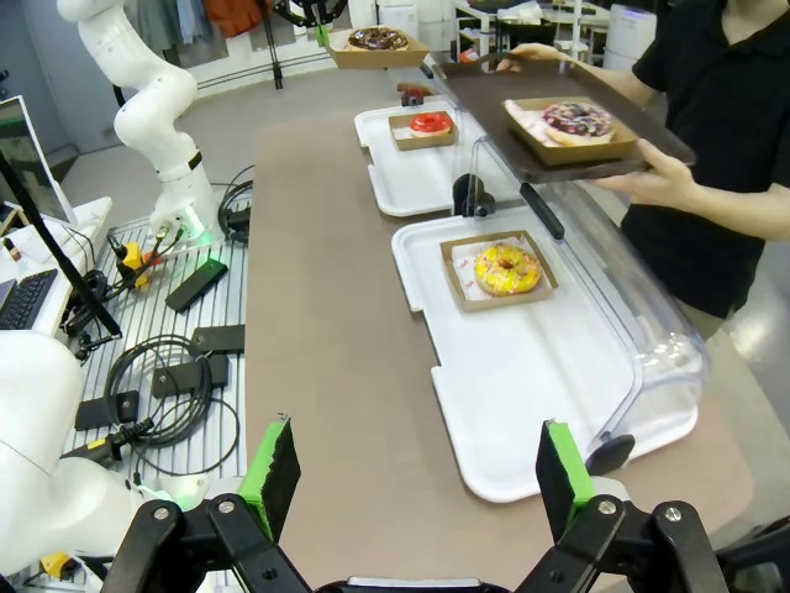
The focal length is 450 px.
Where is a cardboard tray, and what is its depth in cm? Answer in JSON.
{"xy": [538, 293], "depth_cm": 60.2}
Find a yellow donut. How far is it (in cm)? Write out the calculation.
Location: (506, 271)
Endpoints: (475, 270), (540, 270)
Apparent span = 540 - 475 = 65 px
Actual span ≈ 9.3 cm
Depth = focal length * actual span / apparent span = 450 * 9.3 / 65 = 64.4 cm
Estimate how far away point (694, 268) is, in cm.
64.7
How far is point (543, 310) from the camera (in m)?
0.60
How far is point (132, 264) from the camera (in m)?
0.90
